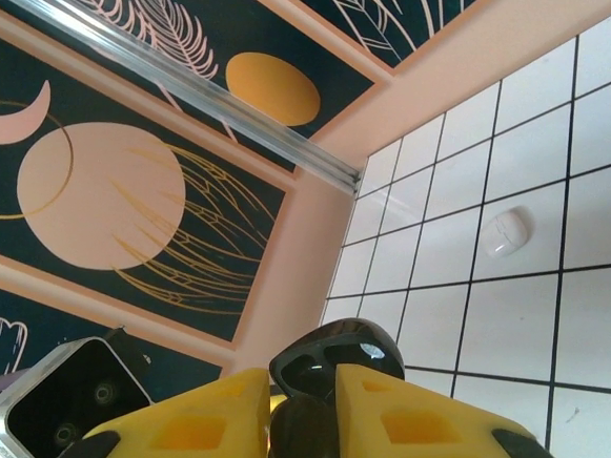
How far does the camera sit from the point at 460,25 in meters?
0.529

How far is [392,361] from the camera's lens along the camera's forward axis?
115mm

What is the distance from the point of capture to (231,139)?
80.0 cm

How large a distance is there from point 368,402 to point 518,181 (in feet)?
1.521

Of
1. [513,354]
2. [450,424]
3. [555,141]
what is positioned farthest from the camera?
[555,141]

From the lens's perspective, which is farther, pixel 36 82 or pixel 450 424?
pixel 36 82

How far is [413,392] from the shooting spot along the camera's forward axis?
0.248 feet

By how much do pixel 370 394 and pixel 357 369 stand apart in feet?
0.038

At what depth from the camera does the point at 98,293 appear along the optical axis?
0.629 meters

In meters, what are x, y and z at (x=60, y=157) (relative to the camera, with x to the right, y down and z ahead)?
(-0.389, -0.114, 0.646)

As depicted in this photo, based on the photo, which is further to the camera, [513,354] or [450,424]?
[513,354]

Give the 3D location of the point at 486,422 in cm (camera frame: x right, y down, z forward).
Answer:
(2.8, 3.0, 6.5)

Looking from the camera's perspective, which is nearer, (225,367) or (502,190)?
(502,190)

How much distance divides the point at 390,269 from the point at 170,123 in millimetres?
467

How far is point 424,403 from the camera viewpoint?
2.80 inches

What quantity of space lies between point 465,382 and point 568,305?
122mm

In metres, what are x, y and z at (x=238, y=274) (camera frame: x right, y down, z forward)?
(-0.121, 0.082, 0.744)

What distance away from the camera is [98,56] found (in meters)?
0.710

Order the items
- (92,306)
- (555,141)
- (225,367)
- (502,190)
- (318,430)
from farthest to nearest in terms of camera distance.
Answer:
(225,367)
(92,306)
(502,190)
(555,141)
(318,430)

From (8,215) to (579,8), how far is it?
78.4 cm

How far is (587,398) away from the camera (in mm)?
313

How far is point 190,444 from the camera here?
69mm

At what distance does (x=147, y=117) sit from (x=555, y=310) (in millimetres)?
675
